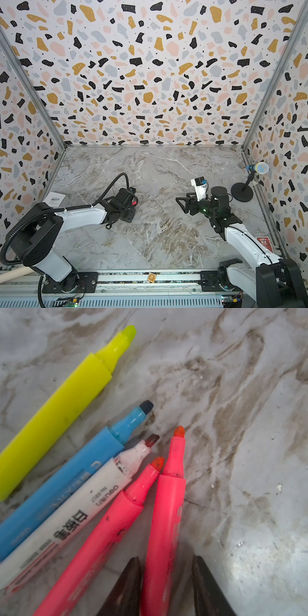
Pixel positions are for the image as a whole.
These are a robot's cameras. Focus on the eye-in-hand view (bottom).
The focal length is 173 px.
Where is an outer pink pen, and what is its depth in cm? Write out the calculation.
Position in the image: (167, 507)
Edges: (152, 519), (180, 523)
Size in the image = sqrt((180 - 152)**2 + (523 - 519)**2) = 28 px
True size ~ 1.4 cm
Depth = focal length * true size / size in the image = 173 * 1.4 / 28 = 8.7 cm
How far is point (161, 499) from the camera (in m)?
0.09
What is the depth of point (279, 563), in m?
0.10
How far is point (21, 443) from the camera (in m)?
0.09
